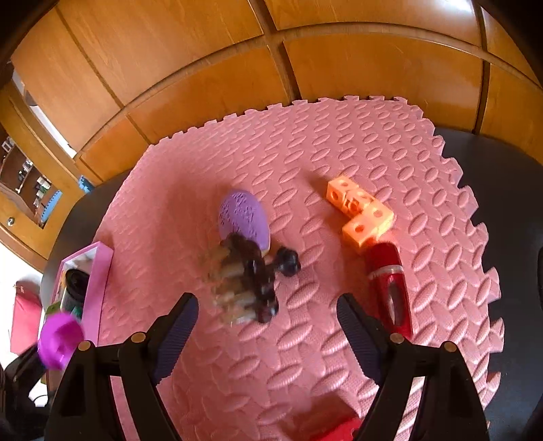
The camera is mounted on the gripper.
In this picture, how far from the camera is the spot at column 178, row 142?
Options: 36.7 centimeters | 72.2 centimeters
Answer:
36.7 centimeters
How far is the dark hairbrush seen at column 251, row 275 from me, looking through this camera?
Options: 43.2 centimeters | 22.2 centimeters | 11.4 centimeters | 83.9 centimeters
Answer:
11.4 centimeters
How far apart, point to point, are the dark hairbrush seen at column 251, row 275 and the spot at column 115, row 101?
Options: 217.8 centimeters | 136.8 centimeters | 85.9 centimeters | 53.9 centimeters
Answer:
53.9 centimeters
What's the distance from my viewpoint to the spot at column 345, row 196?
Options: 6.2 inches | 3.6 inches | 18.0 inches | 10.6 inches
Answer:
6.2 inches
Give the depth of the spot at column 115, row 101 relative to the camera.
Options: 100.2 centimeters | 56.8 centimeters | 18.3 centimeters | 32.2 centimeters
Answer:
32.2 centimeters
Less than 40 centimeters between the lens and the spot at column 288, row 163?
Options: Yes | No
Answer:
Yes
